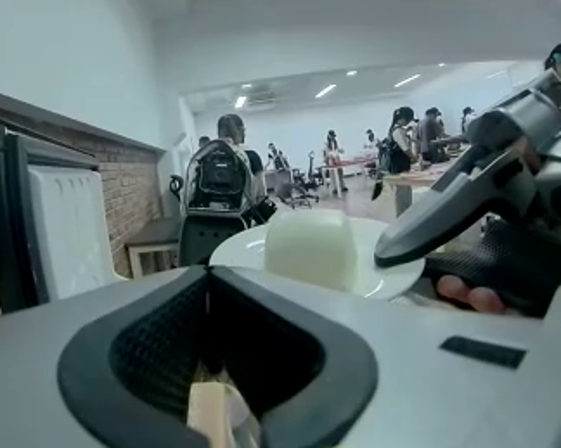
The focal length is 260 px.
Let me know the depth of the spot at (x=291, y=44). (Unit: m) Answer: 2.685 metres.
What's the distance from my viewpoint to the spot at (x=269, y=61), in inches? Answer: 105.9 inches.
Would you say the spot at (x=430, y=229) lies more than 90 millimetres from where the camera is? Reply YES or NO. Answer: YES.
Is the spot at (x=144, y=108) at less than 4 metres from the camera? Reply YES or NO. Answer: YES.
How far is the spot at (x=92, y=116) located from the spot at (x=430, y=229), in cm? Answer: 121.1 centimetres.
